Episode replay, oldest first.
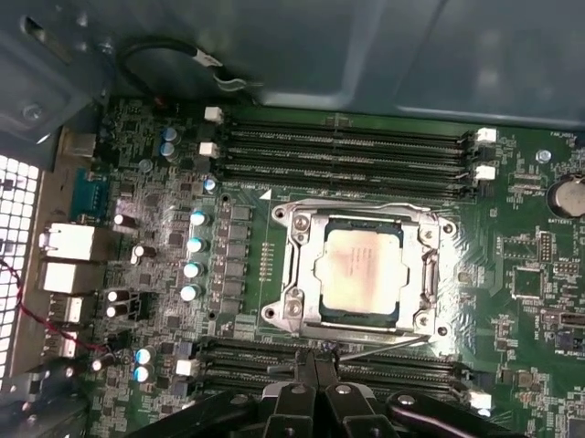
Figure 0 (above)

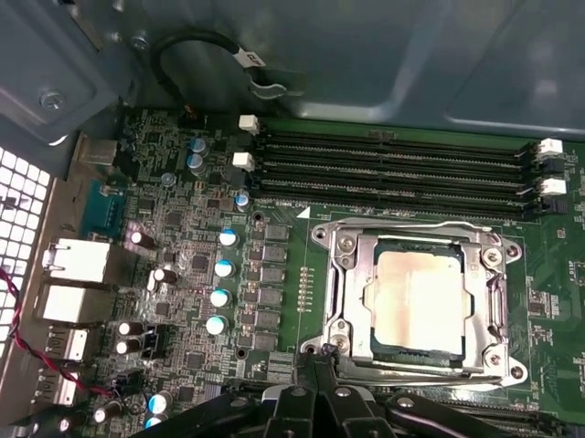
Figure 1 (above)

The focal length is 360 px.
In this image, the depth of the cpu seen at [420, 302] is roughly seventeen centimetres.
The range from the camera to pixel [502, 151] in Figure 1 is nineteen centimetres.
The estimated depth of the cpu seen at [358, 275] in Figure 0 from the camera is nineteen centimetres.
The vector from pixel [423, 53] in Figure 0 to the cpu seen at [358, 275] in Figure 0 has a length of eleven centimetres.
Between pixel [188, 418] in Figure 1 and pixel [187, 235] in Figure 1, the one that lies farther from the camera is pixel [187, 235] in Figure 1.
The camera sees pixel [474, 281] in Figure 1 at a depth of seventeen centimetres.
